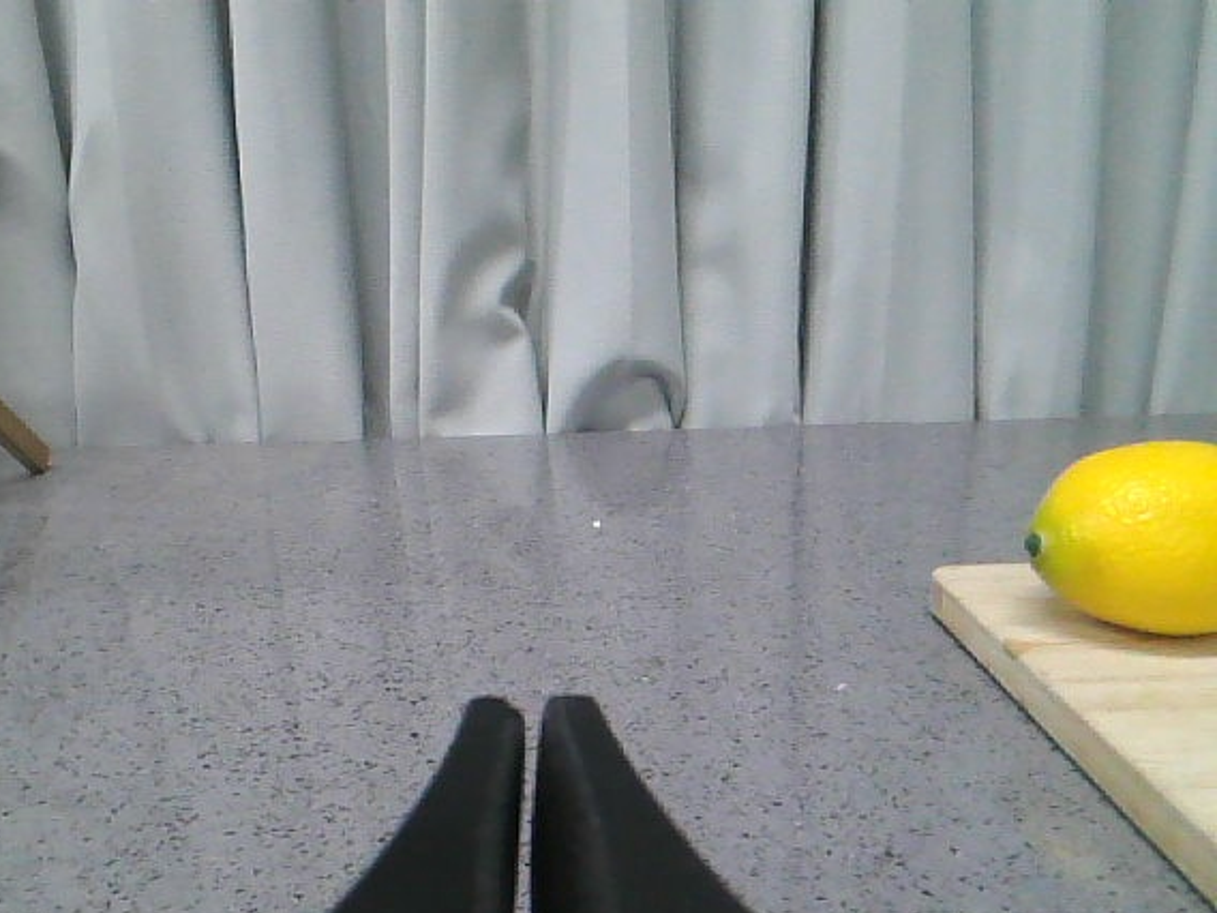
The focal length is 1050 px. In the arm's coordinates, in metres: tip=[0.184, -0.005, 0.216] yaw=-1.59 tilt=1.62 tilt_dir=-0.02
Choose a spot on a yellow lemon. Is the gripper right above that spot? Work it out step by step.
Yellow lemon: pixel (1123, 526)
Spot straight below the gripper: below the image
Error right in the image ~ 0.189 m
Error up in the image ~ 0.211 m
Image right, in the arm's axes = (cos(yaw), sin(yaw)) = (cos(-1.59), sin(-1.59)) = (-0.019, -1.000)
Image up, in the arm's axes = (-sin(yaw), cos(yaw)) = (1.000, -0.019)
Move = error right * image right + error up * image up = 0.189 * (-0.019, -1.000) + 0.211 * (1.000, -0.019) = (0.207, -0.193) m
New position = tip + move = (0.184, -0.005) + (0.207, -0.193) = (0.391, -0.198) m
Length of the move = sqrt(0.207**2 + (-0.193)**2) = 0.283 m
Lined up (within 0.02 m)? 0.283 >= 0.02, so no
